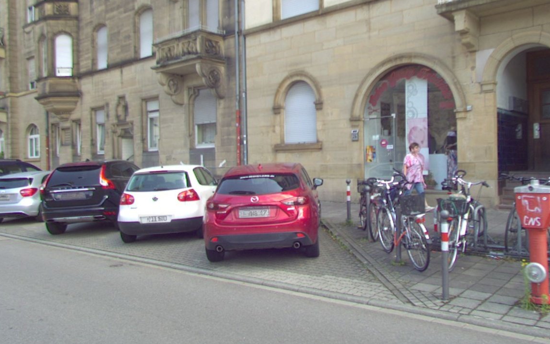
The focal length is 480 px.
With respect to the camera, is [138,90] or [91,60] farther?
[91,60]

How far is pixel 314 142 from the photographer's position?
46.6ft

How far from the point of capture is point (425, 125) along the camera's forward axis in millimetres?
12016

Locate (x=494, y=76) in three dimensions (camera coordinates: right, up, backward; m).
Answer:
(4.89, 2.06, -10.52)

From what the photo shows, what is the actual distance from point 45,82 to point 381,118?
17.9 meters

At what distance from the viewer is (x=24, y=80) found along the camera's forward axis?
27726 mm

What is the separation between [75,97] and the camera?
76.3 ft

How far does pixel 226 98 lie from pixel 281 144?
2891 millimetres

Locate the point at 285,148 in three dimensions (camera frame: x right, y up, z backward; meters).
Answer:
(0.35, 0.70, -14.54)

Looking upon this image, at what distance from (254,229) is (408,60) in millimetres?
7143

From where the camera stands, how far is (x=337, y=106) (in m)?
13.3

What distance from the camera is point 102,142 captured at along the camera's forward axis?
2314 centimetres

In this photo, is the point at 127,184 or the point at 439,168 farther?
the point at 439,168

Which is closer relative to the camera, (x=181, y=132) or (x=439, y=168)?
(x=439, y=168)

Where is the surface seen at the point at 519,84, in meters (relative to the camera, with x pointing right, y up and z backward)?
(6.29, 2.17, -12.09)

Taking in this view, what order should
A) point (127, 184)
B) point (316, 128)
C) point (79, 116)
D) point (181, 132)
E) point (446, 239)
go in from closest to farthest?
1. point (446, 239)
2. point (127, 184)
3. point (316, 128)
4. point (181, 132)
5. point (79, 116)

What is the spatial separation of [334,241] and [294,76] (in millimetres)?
6925

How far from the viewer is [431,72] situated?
11726 millimetres

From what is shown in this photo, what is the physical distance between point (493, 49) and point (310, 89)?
531 centimetres

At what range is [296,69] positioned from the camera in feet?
47.0

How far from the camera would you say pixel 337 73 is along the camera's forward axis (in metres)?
13.3

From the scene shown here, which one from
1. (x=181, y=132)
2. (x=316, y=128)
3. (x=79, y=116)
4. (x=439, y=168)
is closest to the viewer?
(x=439, y=168)

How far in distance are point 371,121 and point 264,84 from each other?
3.71m
